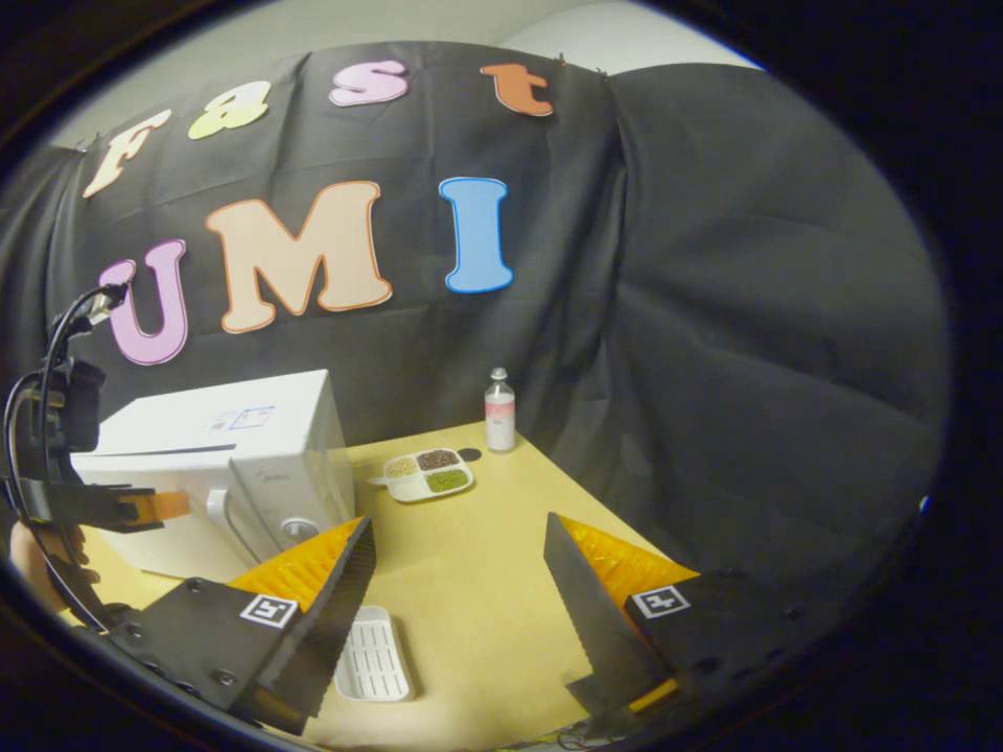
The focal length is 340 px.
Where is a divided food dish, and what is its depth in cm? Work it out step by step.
Position in the image: (428, 473)
Edge pixels: (378, 485), (468, 467)
Span in the image = √((468 − 378)² + (485 − 467)²) = 92 px
Real span ≈ 17.1 cm
Distance from the camera = focal length × real span / span in the image = 340 × 17.1 / 92 = 63.2 cm
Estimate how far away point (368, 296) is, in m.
0.637
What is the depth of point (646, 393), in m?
0.757
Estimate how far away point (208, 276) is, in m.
0.518
